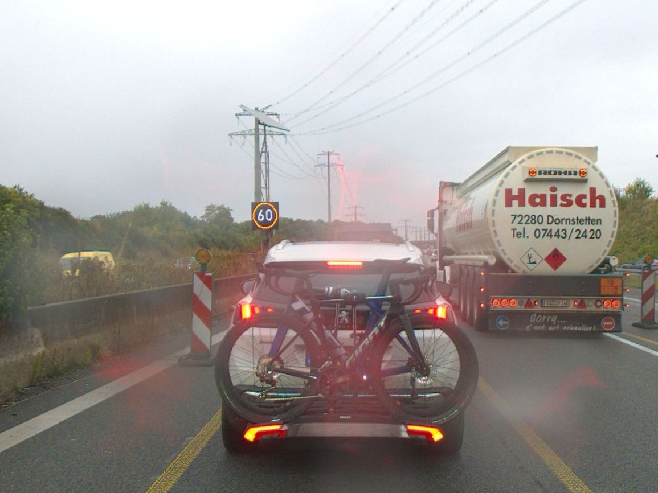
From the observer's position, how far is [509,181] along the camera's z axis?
1610 cm

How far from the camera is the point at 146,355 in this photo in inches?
523

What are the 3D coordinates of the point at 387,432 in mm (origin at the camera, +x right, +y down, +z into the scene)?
(354, 1081, 5597)

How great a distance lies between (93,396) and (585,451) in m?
5.15

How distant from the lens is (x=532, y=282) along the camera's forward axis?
1596cm

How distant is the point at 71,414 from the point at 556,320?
970 centimetres

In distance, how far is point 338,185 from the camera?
5.80 meters

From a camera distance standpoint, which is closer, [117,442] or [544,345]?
[117,442]

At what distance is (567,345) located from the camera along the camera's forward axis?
15013 mm

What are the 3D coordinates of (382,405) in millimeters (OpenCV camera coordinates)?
(331, 935, 5655)

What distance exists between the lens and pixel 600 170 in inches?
632

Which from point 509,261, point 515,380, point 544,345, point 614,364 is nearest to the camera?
point 515,380

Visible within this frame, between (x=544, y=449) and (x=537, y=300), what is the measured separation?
29.8ft

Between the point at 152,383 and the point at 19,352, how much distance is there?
58.5 inches

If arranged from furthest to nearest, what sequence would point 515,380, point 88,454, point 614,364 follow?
point 614,364 → point 515,380 → point 88,454

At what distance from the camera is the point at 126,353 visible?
13.5 m

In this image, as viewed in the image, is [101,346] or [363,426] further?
[101,346]

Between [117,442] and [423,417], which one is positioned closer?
[423,417]

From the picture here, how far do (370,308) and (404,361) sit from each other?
18.1 inches

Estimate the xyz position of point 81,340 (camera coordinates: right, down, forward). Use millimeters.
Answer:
(-3260, 1187, 12318)

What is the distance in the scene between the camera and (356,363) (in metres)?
5.73

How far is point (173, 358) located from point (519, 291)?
6302 mm

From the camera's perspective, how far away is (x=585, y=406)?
9.13 metres
